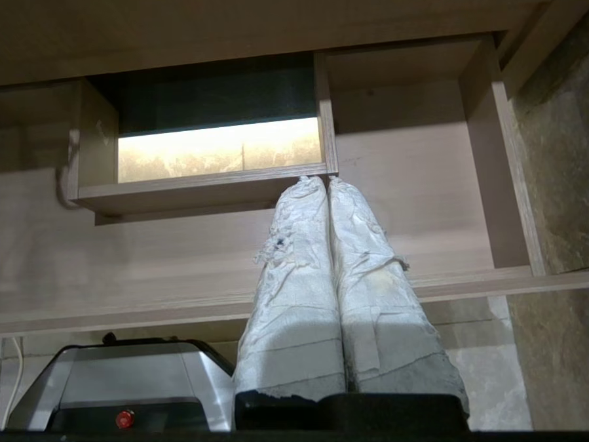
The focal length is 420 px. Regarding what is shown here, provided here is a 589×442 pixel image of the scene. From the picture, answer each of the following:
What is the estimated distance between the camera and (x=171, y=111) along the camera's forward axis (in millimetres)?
799

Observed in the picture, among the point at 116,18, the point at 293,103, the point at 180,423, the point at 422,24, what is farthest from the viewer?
the point at 293,103

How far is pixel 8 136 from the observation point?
29.94 inches

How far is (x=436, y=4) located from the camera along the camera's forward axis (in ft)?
1.69

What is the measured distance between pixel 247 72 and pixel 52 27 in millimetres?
375

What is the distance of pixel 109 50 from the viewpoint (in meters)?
0.55

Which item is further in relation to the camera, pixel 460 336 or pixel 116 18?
pixel 460 336

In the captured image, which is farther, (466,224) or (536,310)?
(536,310)

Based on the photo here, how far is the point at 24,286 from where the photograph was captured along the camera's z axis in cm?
70.4

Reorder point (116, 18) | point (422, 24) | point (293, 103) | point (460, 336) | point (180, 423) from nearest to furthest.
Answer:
point (116, 18) → point (422, 24) → point (180, 423) → point (293, 103) → point (460, 336)

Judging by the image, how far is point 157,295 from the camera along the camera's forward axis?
2.265 feet

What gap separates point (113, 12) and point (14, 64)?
18.4cm

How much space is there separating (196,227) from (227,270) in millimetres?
90

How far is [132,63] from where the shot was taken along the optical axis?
0.58 meters

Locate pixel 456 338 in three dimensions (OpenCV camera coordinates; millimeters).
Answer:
(338, 242, 888)

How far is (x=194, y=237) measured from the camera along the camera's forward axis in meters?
0.71

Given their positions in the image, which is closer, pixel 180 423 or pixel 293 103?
pixel 180 423

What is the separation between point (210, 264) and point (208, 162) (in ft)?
0.62

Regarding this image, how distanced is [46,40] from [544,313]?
2.875ft

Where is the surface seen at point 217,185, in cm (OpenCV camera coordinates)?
(-11.1, -5.2, 61.1)

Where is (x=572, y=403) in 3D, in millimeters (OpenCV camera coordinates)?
(464, 304, 713)

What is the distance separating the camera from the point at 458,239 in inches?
26.98

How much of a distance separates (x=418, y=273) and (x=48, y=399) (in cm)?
62.5
